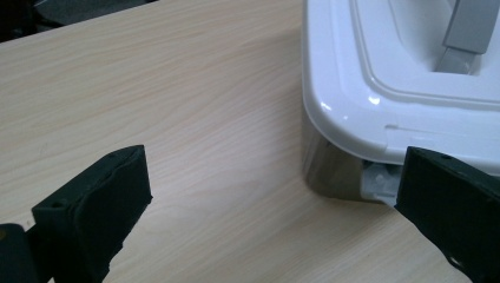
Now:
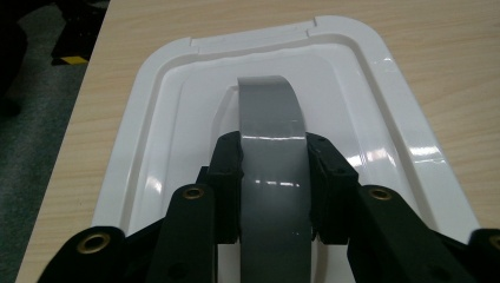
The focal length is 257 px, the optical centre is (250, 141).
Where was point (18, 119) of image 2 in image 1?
out of view
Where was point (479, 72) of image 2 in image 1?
[231, 81]
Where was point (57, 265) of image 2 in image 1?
on the gripper
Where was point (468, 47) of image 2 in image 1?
[225, 65]
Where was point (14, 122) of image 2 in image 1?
out of view
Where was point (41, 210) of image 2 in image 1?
out of view
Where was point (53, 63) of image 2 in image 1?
out of view
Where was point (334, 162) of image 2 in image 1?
on the gripper
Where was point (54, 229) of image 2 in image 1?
out of view
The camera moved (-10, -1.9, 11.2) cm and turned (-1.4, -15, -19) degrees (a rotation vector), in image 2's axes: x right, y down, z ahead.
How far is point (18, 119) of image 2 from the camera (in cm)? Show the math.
Match in image 1: out of view, so can't triangulate
Depth by eye: about 102.3 cm
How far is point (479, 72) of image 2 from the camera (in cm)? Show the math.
Match in image 1: (231, 81)
Lens distortion: small
Without the rotation = (231, 81) rotated by (1.4, 15, 19) degrees = (320, 81)
Disparity in x = 320 - 479 = -159 px
Pixels from centre = 320 - 250 = 70 px
Depth = (focal length * move right - pixels from centre * move ahead) / disparity = (257 * (-10) - 70 * 11.2) / (-159) = (-2570 - 784) / (-159) = -3354 / (-159) = 21.1 cm
